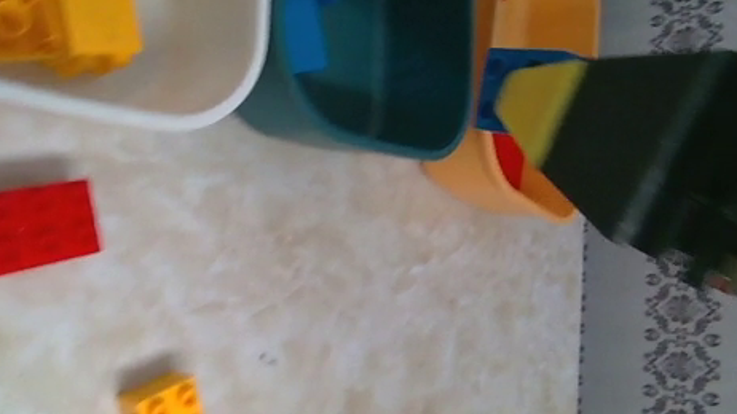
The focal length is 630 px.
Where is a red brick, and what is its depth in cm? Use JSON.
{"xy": [8, 230], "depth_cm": 23.6}
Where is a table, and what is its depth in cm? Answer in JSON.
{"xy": [348, 290], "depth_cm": 39.9}
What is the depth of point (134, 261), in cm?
29.4
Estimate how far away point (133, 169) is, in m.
0.294
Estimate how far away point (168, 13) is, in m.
0.304
